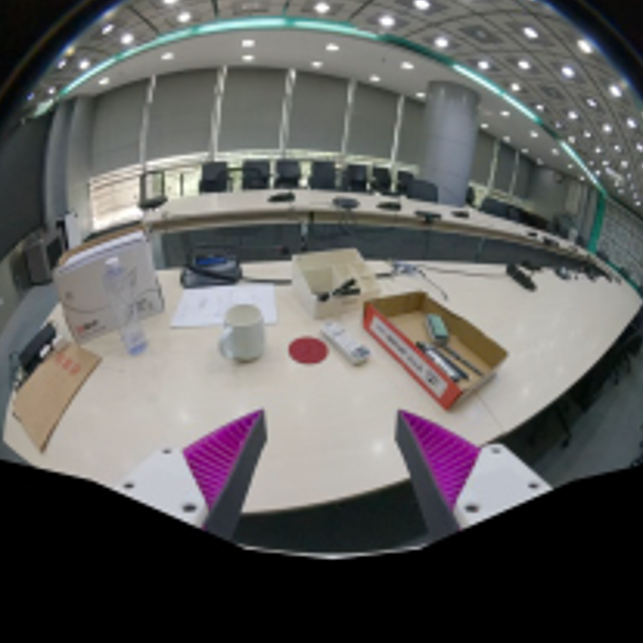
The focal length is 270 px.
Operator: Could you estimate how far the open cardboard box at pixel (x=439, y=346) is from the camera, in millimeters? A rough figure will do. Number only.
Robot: 664
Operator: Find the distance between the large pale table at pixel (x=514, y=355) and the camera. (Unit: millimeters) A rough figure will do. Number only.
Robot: 654
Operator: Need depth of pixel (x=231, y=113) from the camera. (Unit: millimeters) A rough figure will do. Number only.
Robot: 3655
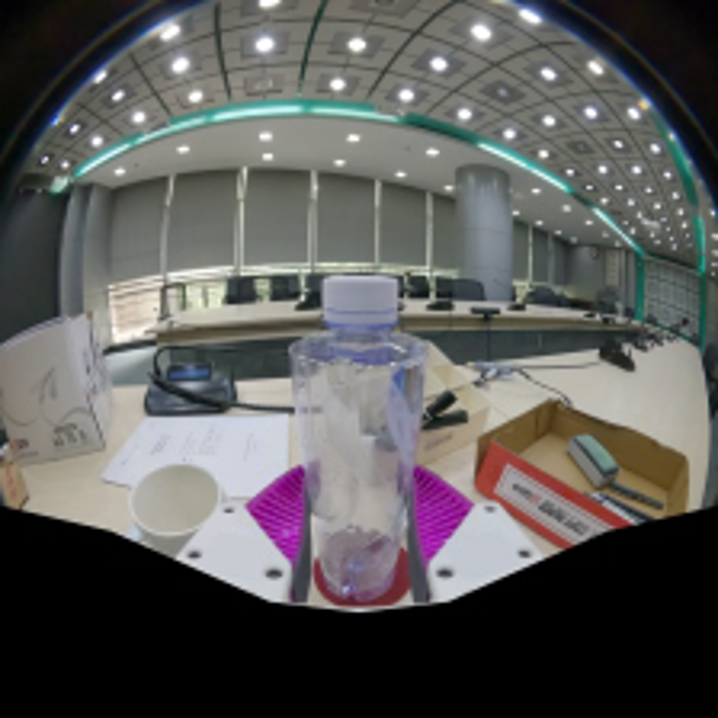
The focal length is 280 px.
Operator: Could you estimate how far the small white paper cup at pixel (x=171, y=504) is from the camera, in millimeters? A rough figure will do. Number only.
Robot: 165
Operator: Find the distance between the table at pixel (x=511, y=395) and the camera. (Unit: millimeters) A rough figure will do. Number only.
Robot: 561
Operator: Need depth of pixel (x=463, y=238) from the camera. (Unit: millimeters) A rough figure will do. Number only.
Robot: 4109
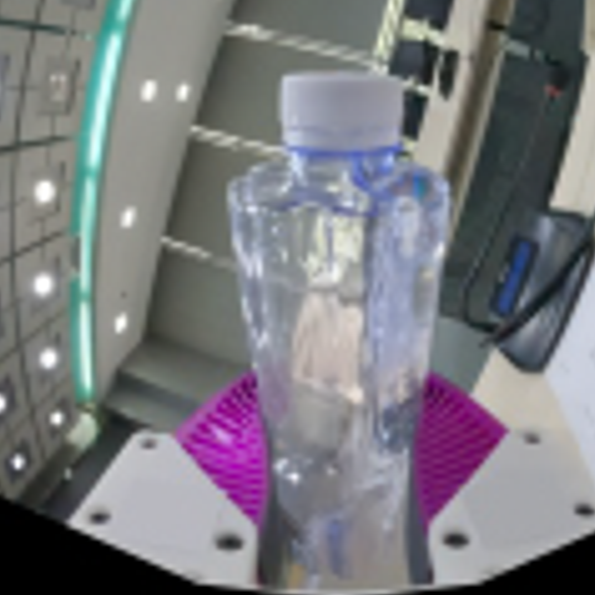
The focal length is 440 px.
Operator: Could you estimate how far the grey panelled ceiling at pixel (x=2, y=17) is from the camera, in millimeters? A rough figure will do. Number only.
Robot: 1552
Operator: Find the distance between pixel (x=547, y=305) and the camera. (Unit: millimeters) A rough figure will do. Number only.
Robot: 472
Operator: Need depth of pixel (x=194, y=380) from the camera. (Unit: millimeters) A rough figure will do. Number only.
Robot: 4983
